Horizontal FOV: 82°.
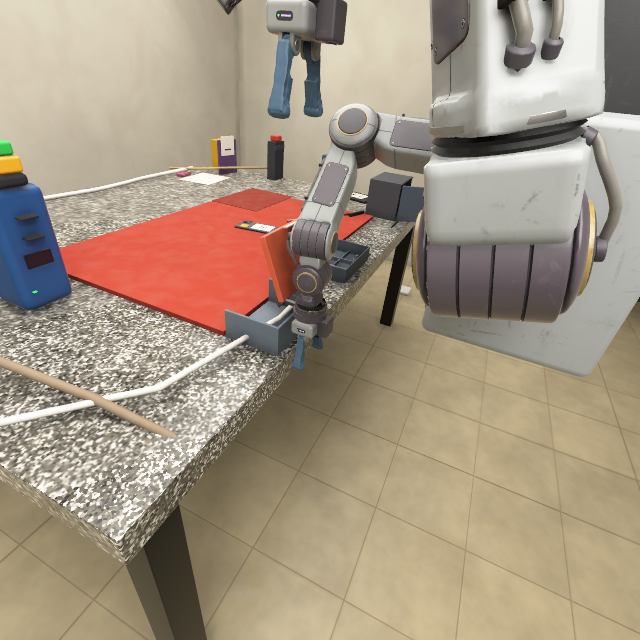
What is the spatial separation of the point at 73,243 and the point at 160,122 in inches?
66.23

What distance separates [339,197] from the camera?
2.044ft

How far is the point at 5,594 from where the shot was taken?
0.958 m

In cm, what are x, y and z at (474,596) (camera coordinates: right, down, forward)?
(44.6, 79.8, 105.2)

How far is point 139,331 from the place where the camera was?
30.73 inches

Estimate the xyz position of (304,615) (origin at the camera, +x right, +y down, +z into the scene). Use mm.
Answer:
(-42, 793, 978)

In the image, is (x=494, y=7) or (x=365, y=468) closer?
(x=494, y=7)

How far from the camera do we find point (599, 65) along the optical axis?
0.550 feet

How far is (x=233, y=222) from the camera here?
1381 mm

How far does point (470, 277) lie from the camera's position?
0.213 meters

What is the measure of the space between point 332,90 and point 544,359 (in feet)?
9.562

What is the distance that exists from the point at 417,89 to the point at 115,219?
84.99 inches

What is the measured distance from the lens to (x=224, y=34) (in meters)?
2.668

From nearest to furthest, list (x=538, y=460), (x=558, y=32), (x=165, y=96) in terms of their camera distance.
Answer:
(x=558, y=32) → (x=538, y=460) → (x=165, y=96)

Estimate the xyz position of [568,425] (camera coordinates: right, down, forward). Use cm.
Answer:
(113.5, 48.2, 166.3)

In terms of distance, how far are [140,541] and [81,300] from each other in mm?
609

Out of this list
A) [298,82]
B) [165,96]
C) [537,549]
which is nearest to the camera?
[537,549]

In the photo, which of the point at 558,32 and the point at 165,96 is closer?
the point at 558,32

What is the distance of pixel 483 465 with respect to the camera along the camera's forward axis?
143.7 centimetres

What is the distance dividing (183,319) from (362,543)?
893 millimetres

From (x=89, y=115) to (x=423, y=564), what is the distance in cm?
258.3

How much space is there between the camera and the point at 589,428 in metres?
1.659

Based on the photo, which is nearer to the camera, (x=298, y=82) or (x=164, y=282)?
(x=164, y=282)
